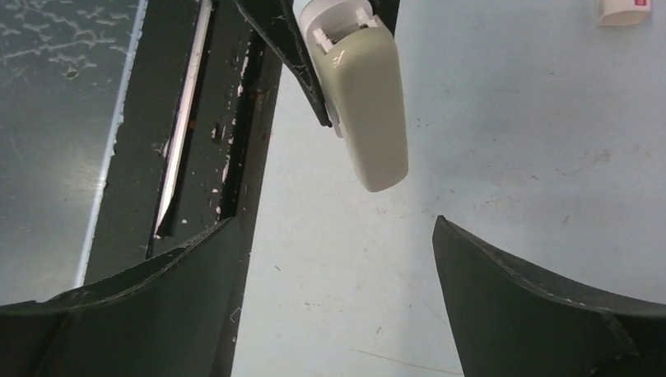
### i need the depth for point column 477, row 326
Give it in centimeters.
10.2 cm

### If I'm looking through this camera, how far away is point column 374, row 220 in centimeters?
28.7 cm

### Guess how far point column 297, row 76 is from the lens. Give it in centimeters.
16.1 cm

### How far is point column 209, row 143 from me, looking through this camera in centimeters?
32.3 cm

### Say the depth of point column 296, row 239. Give it in centimeters.
29.7 cm

### I'd like to know the distance between point column 296, row 239 and point column 209, row 143. Give it in centimeters.
12.0 cm

### From where the camera is, is point column 158, row 179 the more distant one compared to point column 522, row 323?
yep

